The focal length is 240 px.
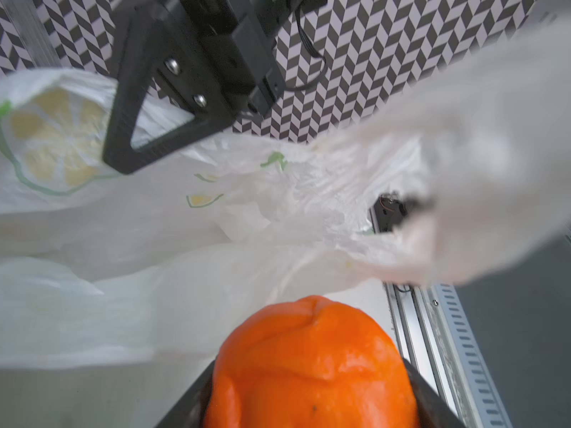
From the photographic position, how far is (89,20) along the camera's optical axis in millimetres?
515

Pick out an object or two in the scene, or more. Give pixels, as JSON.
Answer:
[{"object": "white lemon-print plastic bag", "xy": [156, 207]}]

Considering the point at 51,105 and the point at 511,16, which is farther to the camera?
the point at 511,16

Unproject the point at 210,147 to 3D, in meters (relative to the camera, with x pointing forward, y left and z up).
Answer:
(0.172, 0.051, 0.043)

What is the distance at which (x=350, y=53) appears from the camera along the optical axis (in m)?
0.511

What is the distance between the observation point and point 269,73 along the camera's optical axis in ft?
0.507

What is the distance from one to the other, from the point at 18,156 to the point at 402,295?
1.394 ft

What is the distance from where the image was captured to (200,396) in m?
0.068

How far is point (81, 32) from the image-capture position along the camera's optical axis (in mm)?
529

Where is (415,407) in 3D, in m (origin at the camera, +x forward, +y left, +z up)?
(0.065, -0.038, -0.053)

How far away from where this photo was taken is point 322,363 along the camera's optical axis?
2.47 inches

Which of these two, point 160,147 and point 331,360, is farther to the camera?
point 160,147

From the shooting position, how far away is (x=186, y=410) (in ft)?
0.208

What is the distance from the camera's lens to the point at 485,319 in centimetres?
36.0

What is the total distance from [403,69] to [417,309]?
46.7cm

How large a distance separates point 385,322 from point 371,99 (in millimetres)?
467

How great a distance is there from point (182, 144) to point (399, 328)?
1.149 feet

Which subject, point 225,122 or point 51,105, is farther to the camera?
point 225,122
